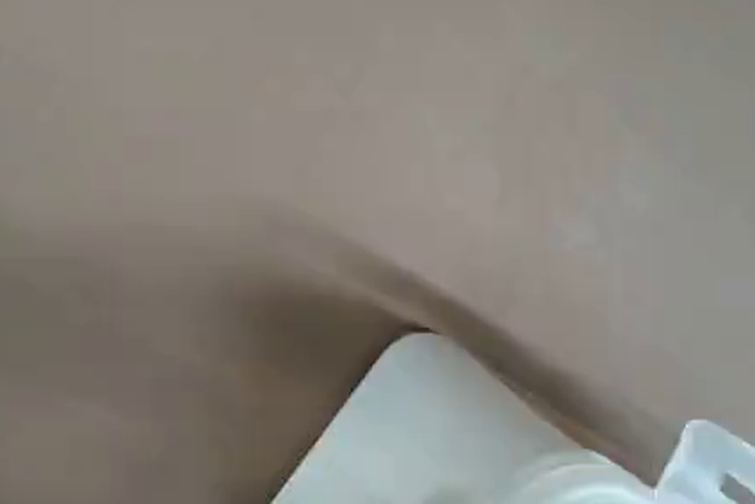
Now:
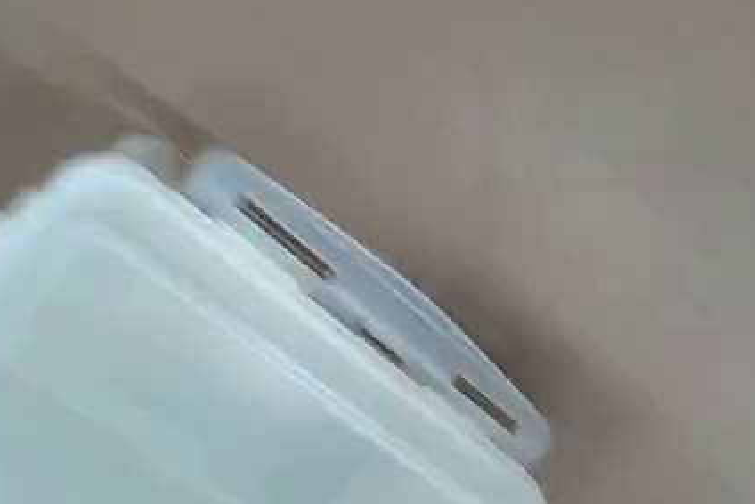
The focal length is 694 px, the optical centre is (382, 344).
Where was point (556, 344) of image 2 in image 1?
out of view
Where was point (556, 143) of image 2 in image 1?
out of view
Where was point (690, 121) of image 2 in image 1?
out of view
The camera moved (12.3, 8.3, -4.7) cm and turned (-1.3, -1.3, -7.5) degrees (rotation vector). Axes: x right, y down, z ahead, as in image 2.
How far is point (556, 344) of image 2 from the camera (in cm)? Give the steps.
Match in image 1: out of view, so can't triangulate
Depth ~ 38.5 cm
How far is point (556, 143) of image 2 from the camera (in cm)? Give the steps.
Match in image 1: out of view, so can't triangulate
Depth ~ 33.6 cm
